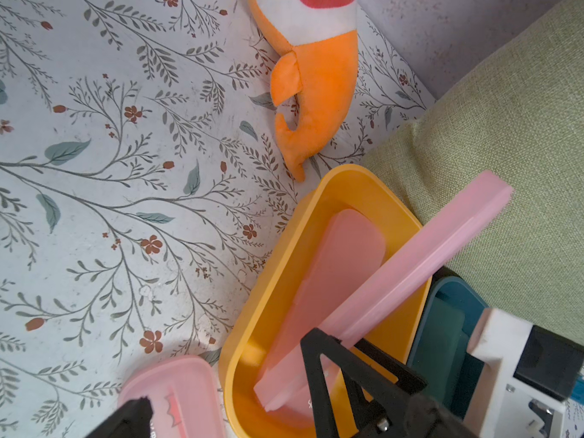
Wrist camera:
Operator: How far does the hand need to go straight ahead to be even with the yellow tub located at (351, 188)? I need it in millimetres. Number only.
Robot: 221
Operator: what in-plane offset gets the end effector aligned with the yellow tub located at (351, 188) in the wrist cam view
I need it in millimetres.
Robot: 64 right, 13 up
